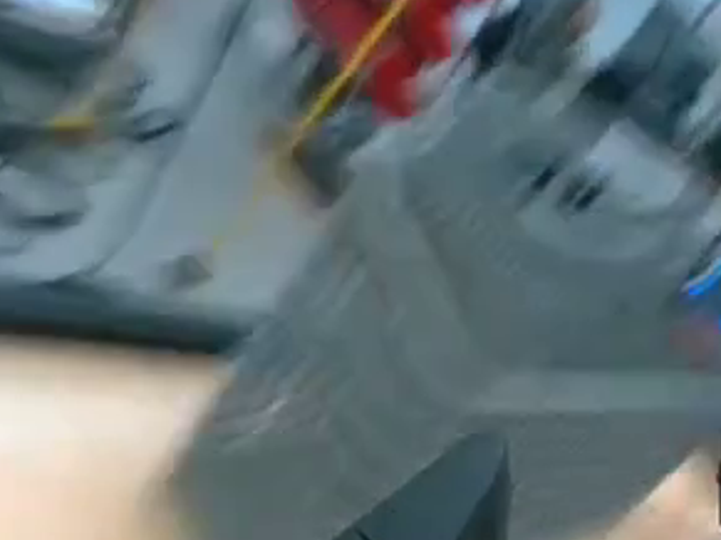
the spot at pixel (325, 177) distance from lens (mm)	3564
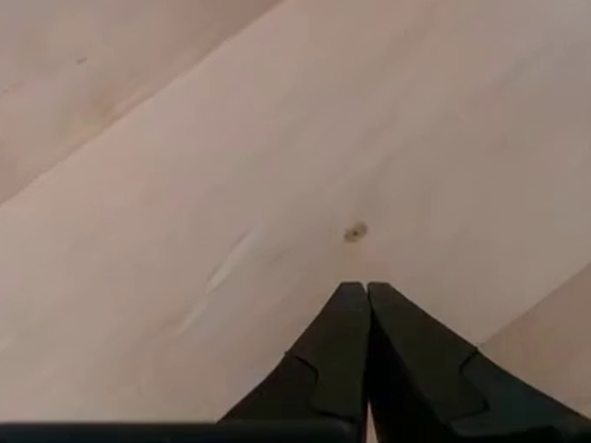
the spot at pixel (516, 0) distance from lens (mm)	131
